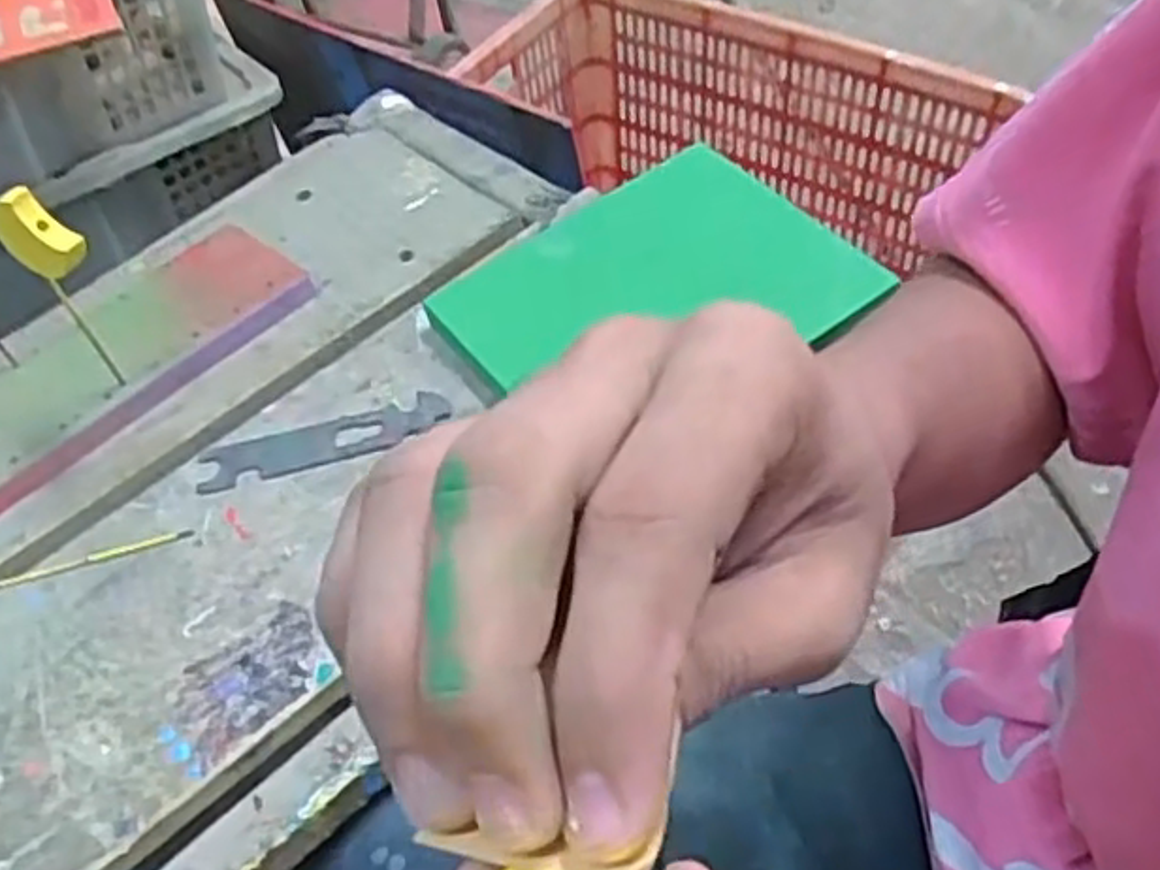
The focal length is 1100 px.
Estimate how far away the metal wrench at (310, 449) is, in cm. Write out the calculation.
Edge pixels: (201, 479), (455, 410)
Physical size across the line of sight ~ 14.2 cm
Size in the image = sqrt((455 - 201)**2 + (479 - 410)**2) = 263 px
Distance from the camera = focal length * physical size / size in the image = 1100 * 14.2 / 263 = 59.4 cm
